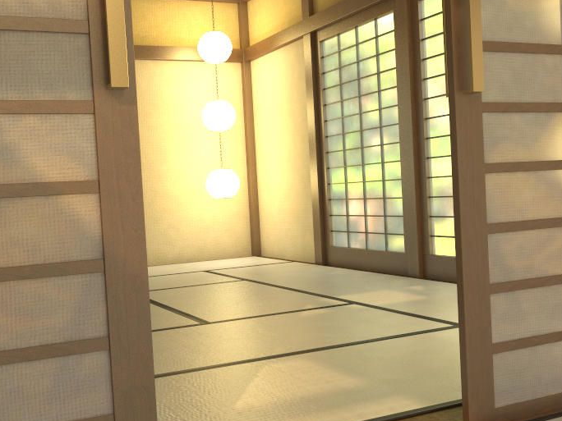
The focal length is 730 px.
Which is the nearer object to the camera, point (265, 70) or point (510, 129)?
point (510, 129)

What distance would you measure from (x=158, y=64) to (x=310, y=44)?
6.11 ft

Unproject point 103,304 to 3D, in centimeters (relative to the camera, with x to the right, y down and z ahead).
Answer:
(-41, 22, 166)

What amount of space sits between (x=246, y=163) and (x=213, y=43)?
1.51m

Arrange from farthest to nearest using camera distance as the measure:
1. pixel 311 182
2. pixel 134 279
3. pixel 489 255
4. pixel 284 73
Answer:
1. pixel 284 73
2. pixel 311 182
3. pixel 489 255
4. pixel 134 279

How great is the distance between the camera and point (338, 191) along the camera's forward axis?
681cm

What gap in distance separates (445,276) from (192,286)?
200cm

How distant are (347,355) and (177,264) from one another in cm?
484

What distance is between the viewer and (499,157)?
2196 mm

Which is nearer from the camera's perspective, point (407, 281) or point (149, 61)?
point (407, 281)

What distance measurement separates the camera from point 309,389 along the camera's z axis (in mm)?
2664

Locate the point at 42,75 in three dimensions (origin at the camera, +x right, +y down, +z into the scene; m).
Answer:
(-0.53, -0.30, 1.60)

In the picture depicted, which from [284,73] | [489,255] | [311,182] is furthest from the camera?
[284,73]

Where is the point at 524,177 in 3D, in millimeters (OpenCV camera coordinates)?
(746, -100, 2242)

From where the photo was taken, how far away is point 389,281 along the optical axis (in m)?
5.50

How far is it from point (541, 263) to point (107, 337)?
136 centimetres

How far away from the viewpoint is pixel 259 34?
8.08 meters

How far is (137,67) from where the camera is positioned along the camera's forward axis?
7.82m

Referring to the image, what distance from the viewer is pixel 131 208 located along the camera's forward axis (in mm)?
1684

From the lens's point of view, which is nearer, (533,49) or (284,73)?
(533,49)

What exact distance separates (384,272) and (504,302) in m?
3.98

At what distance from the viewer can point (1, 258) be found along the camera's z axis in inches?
61.7

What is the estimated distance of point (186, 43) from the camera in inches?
318
